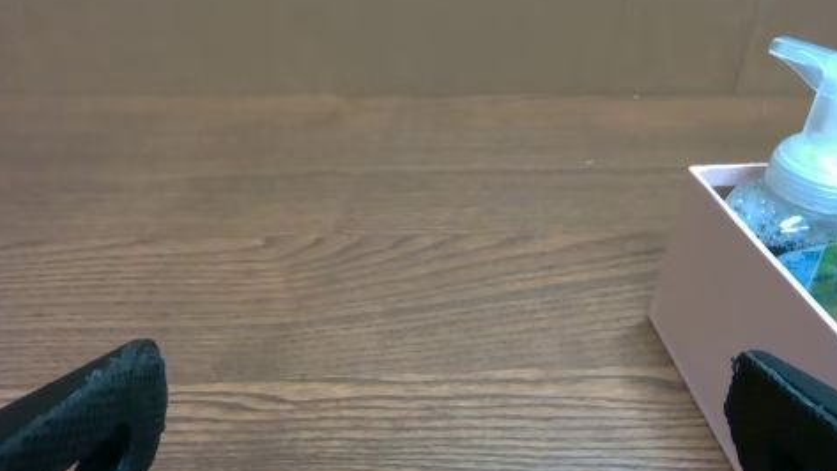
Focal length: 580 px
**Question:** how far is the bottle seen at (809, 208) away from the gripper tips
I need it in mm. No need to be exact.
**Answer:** 218

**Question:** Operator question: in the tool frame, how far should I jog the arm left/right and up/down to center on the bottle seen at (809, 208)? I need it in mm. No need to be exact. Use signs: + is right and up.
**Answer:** (155, -53)

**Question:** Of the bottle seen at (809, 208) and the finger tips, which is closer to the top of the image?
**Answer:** the bottle seen at (809, 208)

